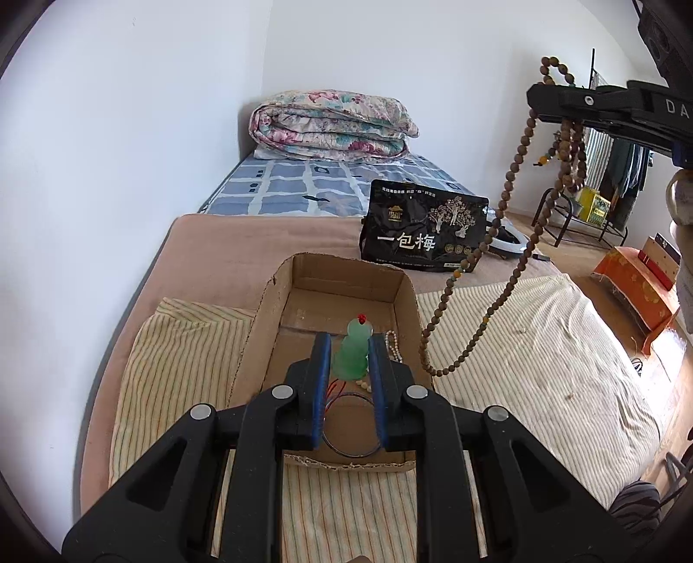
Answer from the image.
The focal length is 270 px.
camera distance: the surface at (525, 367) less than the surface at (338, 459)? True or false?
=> False
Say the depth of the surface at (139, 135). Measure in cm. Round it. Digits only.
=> 29
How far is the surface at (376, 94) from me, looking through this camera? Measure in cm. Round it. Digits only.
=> 133
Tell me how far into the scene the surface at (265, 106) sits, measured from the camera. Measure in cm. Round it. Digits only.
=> 88
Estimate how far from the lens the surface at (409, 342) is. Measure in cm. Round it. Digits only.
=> 30
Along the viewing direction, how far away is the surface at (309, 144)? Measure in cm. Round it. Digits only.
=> 103
